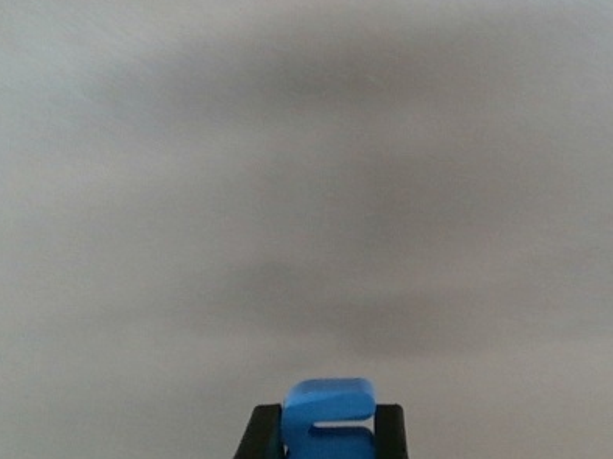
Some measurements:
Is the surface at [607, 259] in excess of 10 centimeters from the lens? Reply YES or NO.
YES
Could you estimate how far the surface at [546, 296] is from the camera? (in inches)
Close to 8.3 inches.
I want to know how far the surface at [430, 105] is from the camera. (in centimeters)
I'd say 19.7 centimeters.
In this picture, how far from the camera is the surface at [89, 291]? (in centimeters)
Estimated at 26.6 centimeters.
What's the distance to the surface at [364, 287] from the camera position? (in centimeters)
I'd estimate 22.9 centimeters.
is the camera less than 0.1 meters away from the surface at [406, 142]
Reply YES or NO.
NO
